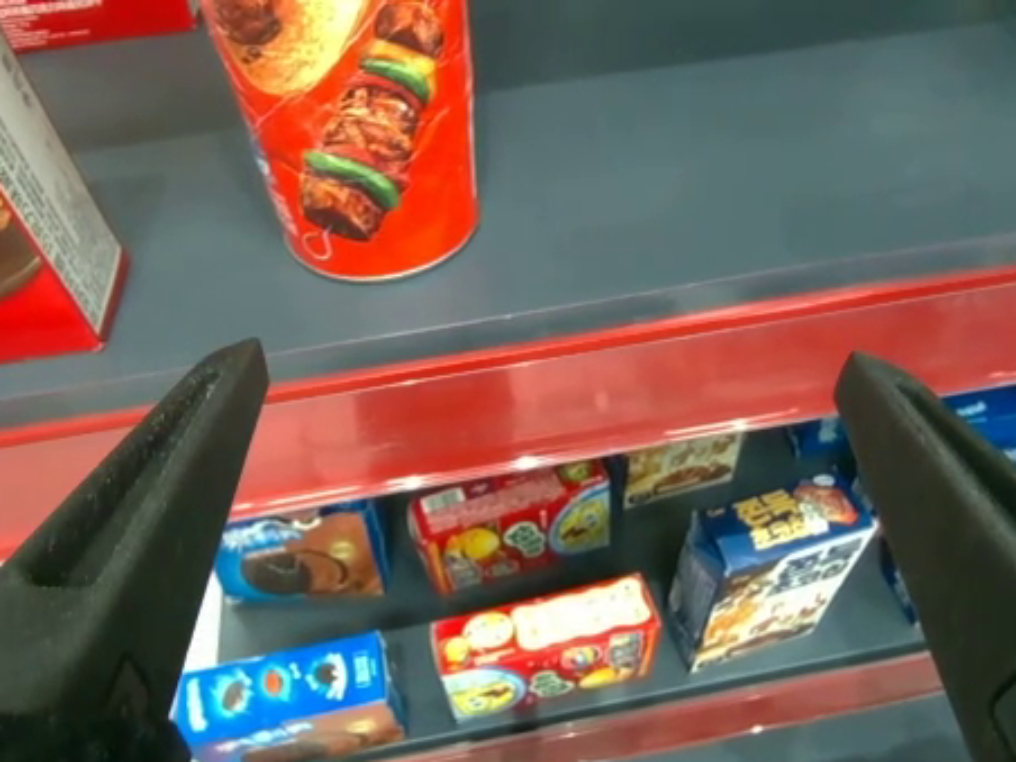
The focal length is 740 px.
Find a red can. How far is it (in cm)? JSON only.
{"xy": [349, 68], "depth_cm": 18.6}
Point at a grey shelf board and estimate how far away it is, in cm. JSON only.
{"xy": [749, 149], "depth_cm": 26.9}
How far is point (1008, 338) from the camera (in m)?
0.226
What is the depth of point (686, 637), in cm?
51.8
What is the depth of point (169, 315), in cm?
23.1
